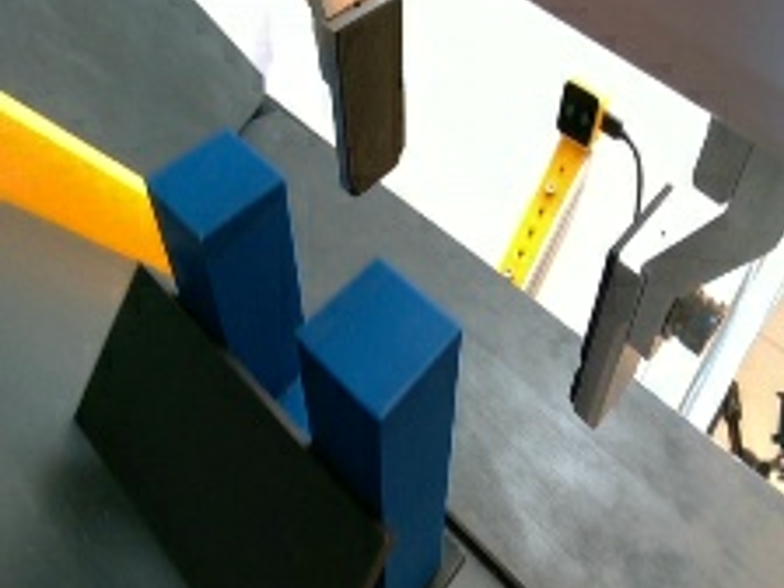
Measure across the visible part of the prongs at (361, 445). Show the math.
Real span ≈ 4.0 cm
Edges: (314, 441), (450, 453)
Span in pixels = √((450 - 314)² + (453 - 441)²) = 137 px
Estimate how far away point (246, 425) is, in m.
0.163
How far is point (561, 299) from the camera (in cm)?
59.0
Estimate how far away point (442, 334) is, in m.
0.138
